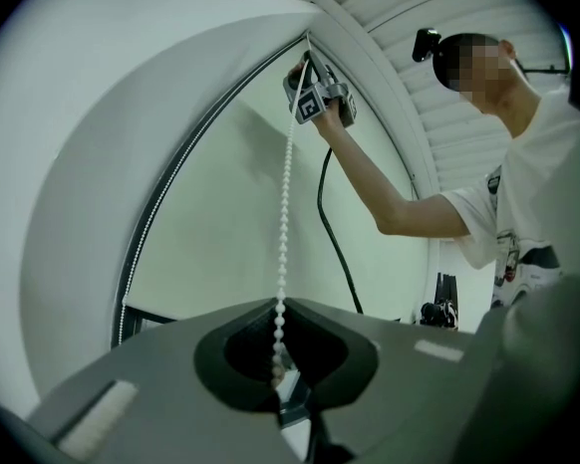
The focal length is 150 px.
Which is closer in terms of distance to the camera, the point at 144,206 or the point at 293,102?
the point at 144,206

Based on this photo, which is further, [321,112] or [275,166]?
[275,166]

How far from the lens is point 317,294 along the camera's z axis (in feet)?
1.271

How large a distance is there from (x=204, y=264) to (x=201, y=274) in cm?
1.8

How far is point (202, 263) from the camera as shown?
0.230m

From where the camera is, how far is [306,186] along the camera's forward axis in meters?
0.388

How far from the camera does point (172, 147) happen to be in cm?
20.1

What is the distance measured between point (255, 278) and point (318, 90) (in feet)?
1.270

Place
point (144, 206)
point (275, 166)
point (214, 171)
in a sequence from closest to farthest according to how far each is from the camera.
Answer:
point (144, 206) < point (214, 171) < point (275, 166)

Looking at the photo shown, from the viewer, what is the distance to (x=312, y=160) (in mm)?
410

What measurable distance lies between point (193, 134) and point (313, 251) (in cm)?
37.5

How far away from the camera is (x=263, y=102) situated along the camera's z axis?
0.317 m

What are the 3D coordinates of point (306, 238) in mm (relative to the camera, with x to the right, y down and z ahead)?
(41, 16, 378)

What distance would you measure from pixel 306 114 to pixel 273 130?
11.5cm

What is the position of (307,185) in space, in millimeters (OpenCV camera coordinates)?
(47, -123, 389)

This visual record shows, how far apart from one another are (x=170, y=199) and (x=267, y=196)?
0.610ft

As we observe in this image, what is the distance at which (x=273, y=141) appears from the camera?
330 mm

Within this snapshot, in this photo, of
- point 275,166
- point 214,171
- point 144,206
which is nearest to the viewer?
point 144,206

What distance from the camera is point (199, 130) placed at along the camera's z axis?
22.7cm

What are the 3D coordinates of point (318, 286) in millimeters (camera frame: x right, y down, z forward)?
(77, 147, 393)

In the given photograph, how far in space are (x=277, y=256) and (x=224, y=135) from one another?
277 mm

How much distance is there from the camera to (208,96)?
230 mm
